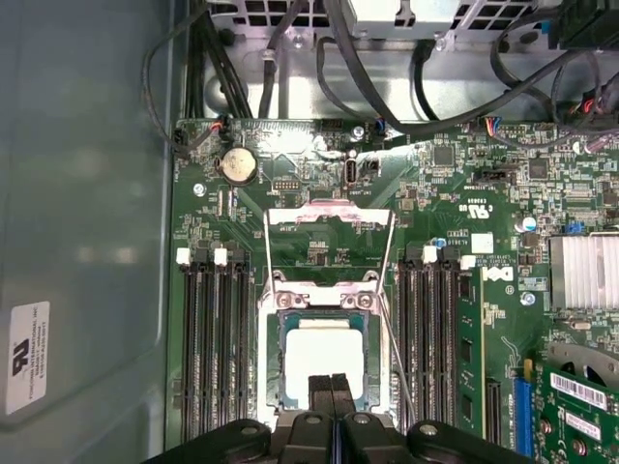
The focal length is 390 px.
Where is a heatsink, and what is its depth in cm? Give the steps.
Location: (582, 272)
Opposite edges: (584, 236), (584, 308)
Apparent size = 308 - 236 = 72 px
Actual size ≈ 4.2 cm
Distance from the camera = focal length * actual size / apparent size = 390 * 4.2 / 72 = 22.8 cm
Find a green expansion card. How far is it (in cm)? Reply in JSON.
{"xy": [580, 396], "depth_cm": 17.5}
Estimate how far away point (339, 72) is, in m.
0.25
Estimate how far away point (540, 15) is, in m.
0.22
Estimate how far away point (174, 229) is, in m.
0.23
